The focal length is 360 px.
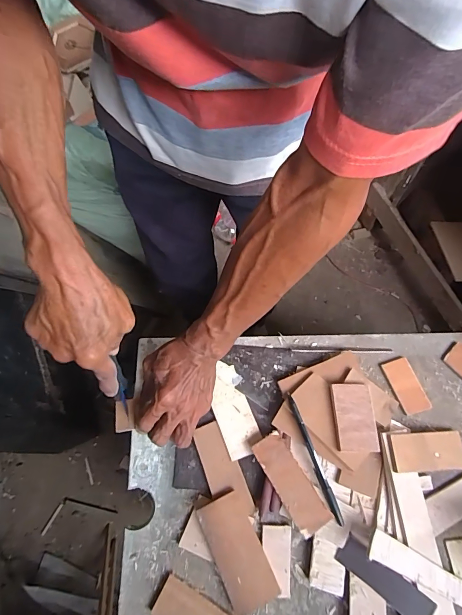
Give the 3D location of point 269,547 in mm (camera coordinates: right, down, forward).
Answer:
(43, 268, 402)

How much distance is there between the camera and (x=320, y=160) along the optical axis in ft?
0.766

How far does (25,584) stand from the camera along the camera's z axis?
2.598 ft

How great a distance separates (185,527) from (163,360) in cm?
19.1

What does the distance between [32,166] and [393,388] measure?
47.6 centimetres

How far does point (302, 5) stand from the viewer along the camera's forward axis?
0.192 meters

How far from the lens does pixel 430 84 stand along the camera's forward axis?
17.8 centimetres

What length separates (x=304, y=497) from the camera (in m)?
0.411

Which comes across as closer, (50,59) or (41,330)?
(50,59)

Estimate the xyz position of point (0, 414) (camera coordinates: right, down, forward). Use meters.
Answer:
(-0.341, 0.159, 0.536)

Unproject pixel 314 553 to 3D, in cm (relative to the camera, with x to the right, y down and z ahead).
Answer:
(9.3, 27.3, 39.8)

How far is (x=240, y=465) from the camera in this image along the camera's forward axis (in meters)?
0.432

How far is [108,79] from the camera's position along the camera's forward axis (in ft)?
1.457

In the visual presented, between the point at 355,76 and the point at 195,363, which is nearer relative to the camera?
the point at 355,76

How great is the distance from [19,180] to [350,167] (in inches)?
9.70

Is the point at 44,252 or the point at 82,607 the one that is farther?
the point at 82,607

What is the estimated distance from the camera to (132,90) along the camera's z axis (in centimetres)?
39.7

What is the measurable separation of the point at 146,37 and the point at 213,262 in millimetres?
603

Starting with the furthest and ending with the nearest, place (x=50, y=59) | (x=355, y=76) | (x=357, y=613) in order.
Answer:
(x=357, y=613), (x=50, y=59), (x=355, y=76)

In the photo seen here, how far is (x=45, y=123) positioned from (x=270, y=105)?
20.5 cm

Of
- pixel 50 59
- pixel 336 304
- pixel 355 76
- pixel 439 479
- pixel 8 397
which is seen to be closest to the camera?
pixel 355 76

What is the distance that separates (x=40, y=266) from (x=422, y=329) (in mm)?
1132

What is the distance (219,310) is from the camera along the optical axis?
37.5 centimetres
